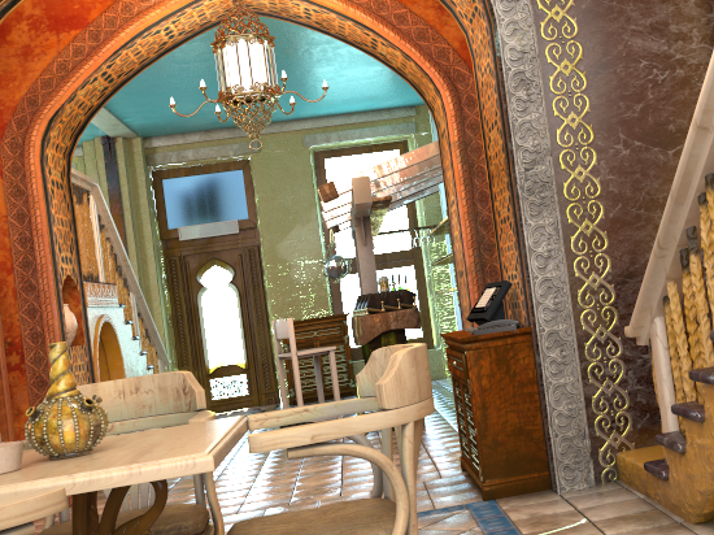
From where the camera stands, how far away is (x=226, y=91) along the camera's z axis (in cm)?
892

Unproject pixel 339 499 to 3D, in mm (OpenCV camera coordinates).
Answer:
(-69, 1633, 7903)

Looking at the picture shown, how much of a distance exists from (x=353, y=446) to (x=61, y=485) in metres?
0.77

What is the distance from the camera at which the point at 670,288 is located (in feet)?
17.8

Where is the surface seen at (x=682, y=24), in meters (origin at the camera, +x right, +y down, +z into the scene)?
(2.08, -1.58, 6.94)

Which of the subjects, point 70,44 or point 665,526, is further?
point 70,44

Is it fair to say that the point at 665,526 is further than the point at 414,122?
No

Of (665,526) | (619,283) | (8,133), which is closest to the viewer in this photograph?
(665,526)

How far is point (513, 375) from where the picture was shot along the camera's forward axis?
6.92 meters

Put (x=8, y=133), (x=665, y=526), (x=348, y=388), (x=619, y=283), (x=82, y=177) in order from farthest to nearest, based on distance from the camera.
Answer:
(x=348, y=388)
(x=82, y=177)
(x=8, y=133)
(x=619, y=283)
(x=665, y=526)

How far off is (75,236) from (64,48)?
1896 mm

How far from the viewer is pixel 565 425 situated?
22.0ft

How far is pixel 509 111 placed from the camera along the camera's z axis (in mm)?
6808

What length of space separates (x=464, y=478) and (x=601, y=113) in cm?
277

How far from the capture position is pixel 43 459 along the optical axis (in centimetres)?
347

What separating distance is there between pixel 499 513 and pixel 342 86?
1011 centimetres

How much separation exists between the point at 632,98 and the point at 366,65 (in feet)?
26.0

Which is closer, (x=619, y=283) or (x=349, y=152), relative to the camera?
(x=619, y=283)

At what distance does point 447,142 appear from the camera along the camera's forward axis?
10429 millimetres

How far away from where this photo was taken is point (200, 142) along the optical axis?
58.7 feet

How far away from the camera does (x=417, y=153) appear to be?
1135 centimetres

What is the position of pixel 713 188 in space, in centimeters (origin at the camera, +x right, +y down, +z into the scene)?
(156, -34, 467)

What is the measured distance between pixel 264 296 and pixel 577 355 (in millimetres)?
11551
